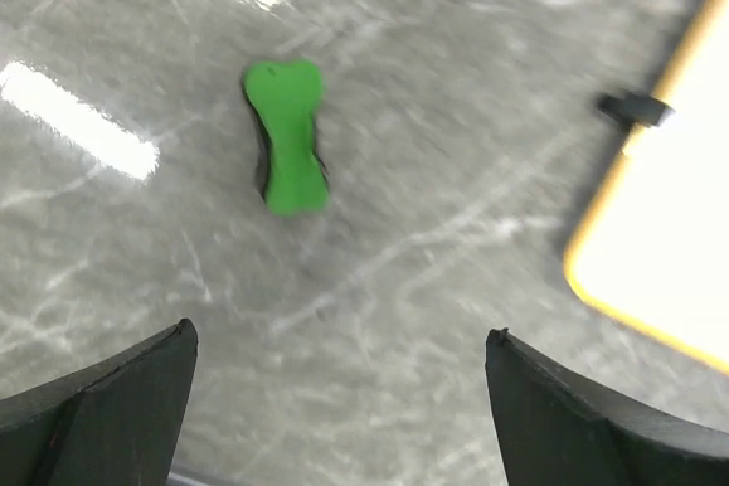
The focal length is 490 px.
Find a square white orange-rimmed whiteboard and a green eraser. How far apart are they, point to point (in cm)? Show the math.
Square white orange-rimmed whiteboard: pixel (666, 253), depth ~ 31.0 cm
Green eraser: pixel (282, 90), depth ~ 23.3 cm
Difference in the image plane ~ 24.2 cm
Depth difference = 31.0 - 23.3 = 7.7 cm
Distance = sqrt(difference in the image plane**2 + depth difference**2) = sqrt(24.2**2 + 7.7**2) = 25.4 cm
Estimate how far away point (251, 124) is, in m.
0.254
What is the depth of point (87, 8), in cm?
21.5
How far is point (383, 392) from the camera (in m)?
0.360
